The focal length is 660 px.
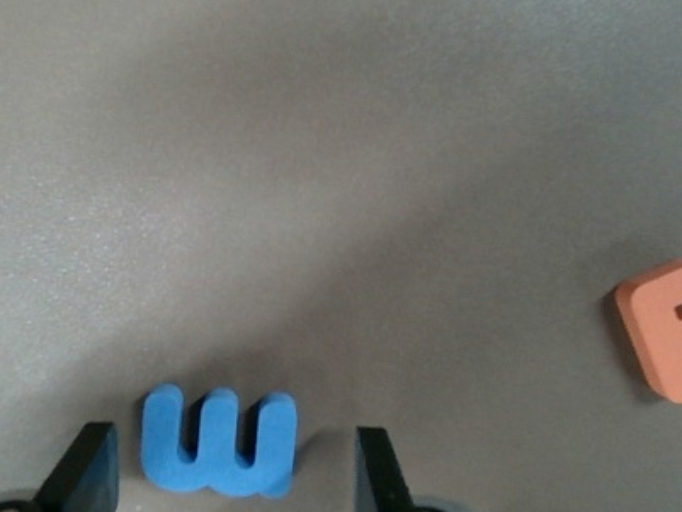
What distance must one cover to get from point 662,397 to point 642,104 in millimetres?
72

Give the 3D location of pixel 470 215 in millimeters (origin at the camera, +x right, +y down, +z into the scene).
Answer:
(31, -10, 165)

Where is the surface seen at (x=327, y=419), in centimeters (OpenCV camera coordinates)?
(-0.4, 4.1, 16.7)

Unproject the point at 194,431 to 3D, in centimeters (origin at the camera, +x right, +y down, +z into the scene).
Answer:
(-3.7, 4.4, 16.4)

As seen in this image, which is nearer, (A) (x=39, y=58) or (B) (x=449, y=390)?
(A) (x=39, y=58)

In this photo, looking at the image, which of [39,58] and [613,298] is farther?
[613,298]

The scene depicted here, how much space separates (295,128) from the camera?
15.7 centimetres

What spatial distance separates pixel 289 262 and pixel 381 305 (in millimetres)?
25

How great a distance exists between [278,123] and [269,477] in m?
0.09

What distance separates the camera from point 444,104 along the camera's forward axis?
0.528 ft

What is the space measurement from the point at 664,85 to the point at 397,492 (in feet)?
0.38

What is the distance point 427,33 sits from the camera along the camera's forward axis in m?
0.16

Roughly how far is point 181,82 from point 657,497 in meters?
0.16

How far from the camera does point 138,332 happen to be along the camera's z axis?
0.522ft

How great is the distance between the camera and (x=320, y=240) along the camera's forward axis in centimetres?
16.2

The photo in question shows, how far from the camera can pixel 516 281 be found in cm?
16.8

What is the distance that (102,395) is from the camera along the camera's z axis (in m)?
0.16

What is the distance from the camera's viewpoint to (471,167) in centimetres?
16.4

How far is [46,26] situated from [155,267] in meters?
0.06

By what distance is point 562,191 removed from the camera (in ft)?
0.55
